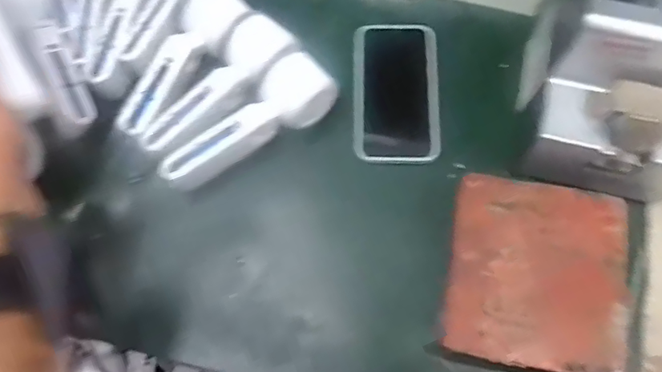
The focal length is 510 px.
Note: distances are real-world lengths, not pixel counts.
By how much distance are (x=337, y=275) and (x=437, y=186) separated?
0.120m

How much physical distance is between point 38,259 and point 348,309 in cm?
23.3

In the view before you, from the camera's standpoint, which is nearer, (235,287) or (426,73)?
(235,287)

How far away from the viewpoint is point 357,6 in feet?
1.696

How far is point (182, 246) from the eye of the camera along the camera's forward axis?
44.5 cm

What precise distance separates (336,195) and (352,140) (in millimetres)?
54

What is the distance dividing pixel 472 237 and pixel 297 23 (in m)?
0.277

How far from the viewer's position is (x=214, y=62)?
0.477 m

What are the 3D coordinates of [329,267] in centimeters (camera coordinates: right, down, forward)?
(-0.1, 7.0, 43.3)

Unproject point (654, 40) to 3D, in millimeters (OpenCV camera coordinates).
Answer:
(220, -99, 344)

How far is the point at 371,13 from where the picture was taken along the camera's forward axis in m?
0.513

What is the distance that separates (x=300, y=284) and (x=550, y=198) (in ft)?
0.718

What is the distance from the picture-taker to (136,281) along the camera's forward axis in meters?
0.433

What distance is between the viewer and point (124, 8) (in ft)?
1.599

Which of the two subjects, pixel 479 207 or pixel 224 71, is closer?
pixel 479 207

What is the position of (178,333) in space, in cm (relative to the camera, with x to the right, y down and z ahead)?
(-12.5, 12.2, 41.5)

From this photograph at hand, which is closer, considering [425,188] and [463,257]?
[463,257]

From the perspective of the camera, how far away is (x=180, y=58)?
46.2cm

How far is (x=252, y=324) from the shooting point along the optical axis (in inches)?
16.47

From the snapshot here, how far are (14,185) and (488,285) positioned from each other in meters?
0.338

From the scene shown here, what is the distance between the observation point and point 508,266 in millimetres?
390
